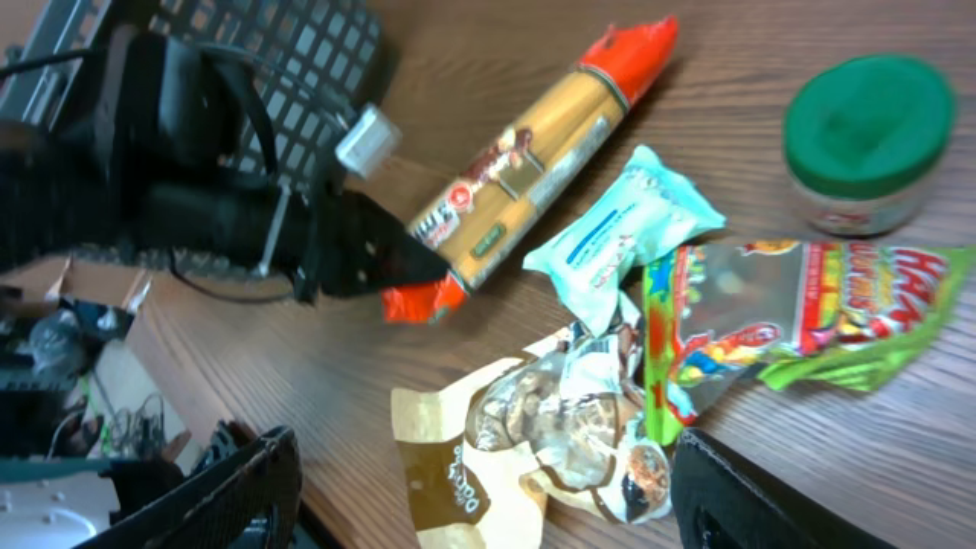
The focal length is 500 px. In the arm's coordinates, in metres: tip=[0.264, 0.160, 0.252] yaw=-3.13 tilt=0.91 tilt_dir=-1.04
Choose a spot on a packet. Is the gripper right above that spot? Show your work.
Packet: pixel (787, 311)
Where the gripper would land: (714, 442)
Gap right in the image ≈ 0.053 m
Gap up in the image ≈ 0.062 m
Image right, in the arm's axes = (cos(yaw), sin(yaw)) = (cos(-3.13), sin(-3.13)) = (-1.000, -0.012)
Image up, in the arm's axes = (-sin(yaw), cos(yaw)) = (0.012, -1.000)
Move = gap right × image right + gap up × image up = 0.053 × (-1.000, -0.012) + 0.062 × (0.012, -1.000) = (-0.052, -0.063) m
Goal = tip + move = (0.264, 0.160) + (-0.052, -0.063) = (0.212, 0.097) m
Distance to move = √((-0.052)² + (-0.063)²) = 0.082 m
Lined up (within 0.02 m)? 0.082 ≥ 0.02, so no
